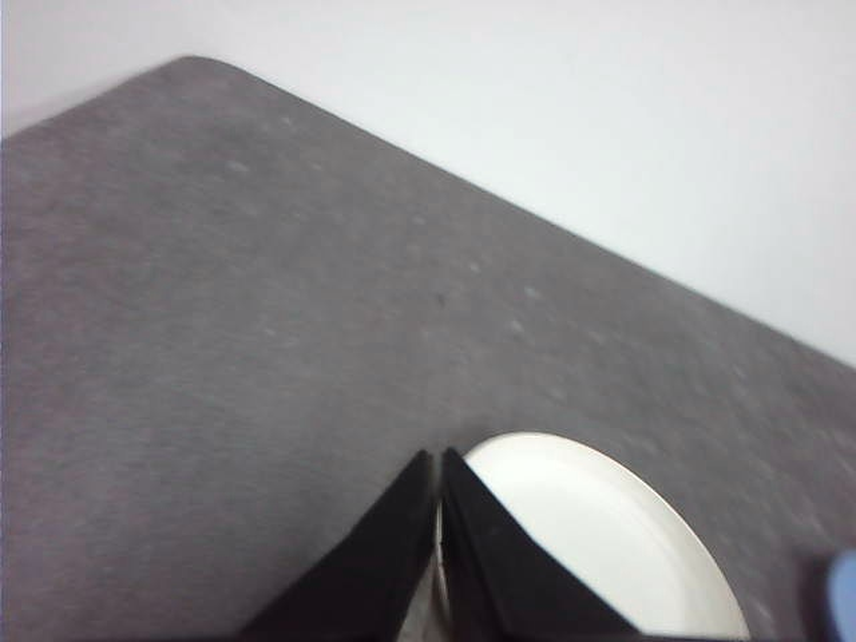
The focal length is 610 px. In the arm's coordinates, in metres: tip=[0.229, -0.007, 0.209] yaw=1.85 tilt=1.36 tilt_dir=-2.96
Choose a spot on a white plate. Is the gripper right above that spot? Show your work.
White plate: pixel (602, 537)
Where the gripper would land: below the image
Error right in the image ≈ 0.195 m
Error up in the image ≈ 0.167 m
Image right, in the arm's axes = (cos(yaw), sin(yaw)) = (cos(1.85), sin(1.85)) = (-0.276, 0.961)
Image up, in the arm's axes = (-sin(yaw), cos(yaw)) = (-0.961, -0.276)
Move = error right × image right + error up × image up = 0.195 × (-0.276, 0.961) + 0.167 × (-0.961, -0.276) = (-0.214, 0.141) m
New position = tip + move = (0.229, -0.007) + (-0.214, 0.141) = (0.015, 0.134) m
Length of the move = √((-0.214)² + 0.141²) = 0.256 m
Lined up (within 0.02 m)? 0.256 ≥ 0.02, so no
